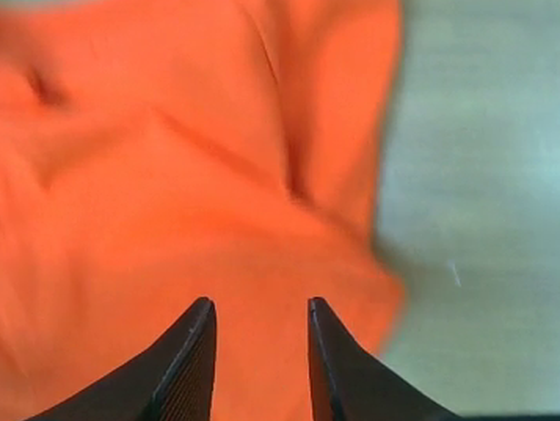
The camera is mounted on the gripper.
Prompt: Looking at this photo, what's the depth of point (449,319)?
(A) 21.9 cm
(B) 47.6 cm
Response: (A)

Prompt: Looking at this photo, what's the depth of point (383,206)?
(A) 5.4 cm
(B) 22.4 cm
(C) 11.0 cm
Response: (B)

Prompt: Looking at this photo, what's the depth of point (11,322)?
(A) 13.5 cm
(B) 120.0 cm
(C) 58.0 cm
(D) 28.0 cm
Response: (D)

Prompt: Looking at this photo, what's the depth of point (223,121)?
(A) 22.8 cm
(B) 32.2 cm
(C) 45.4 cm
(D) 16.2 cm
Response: (A)

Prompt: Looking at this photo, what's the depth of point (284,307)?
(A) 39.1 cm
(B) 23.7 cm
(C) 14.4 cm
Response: (B)

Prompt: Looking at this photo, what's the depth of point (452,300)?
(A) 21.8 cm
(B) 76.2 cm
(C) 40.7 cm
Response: (A)

